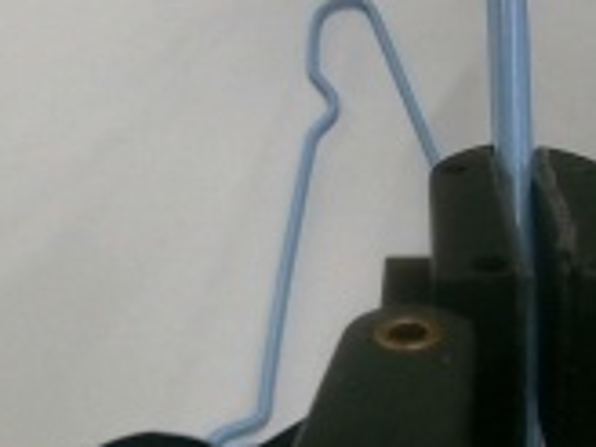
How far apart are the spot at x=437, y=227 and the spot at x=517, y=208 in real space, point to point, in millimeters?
17 mm.
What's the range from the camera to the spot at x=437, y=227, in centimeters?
10.0 cm.
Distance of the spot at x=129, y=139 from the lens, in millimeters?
335 mm.
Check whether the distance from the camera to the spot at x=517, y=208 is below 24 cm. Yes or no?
Yes.
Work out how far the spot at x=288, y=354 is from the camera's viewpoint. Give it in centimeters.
28.9 cm.
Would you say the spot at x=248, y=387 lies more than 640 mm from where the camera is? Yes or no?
No.
